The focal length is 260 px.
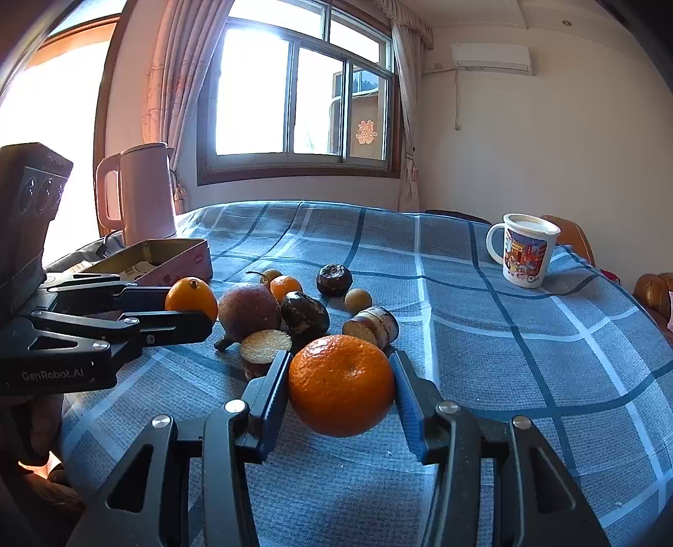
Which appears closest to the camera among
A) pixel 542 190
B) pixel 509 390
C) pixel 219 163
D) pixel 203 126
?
pixel 509 390

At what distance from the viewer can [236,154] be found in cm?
120.9

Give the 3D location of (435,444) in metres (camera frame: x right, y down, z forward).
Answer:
(0.029, 0.047, 0.064)

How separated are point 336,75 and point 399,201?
1341 millimetres

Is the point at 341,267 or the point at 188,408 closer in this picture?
the point at 188,408

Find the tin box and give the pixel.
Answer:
(168, 261)

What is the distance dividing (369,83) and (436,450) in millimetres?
2548

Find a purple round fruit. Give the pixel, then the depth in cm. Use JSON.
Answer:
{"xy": [249, 311], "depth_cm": 17.5}

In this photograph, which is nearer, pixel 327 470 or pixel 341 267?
pixel 327 470

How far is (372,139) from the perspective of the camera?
2061 millimetres

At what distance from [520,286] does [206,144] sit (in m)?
1.389

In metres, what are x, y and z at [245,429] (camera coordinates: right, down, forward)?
(-0.030, 0.045, 0.070)

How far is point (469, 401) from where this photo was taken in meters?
0.147

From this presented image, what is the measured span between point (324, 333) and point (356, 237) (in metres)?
0.273

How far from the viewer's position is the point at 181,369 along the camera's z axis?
0.533ft

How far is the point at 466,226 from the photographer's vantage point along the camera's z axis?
42.8cm

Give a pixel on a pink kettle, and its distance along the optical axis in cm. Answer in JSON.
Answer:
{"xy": [141, 195], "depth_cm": 39.5}

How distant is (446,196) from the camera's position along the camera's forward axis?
229.5 cm

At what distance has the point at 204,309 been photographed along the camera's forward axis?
0.439 ft

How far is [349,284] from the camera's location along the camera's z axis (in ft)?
0.920
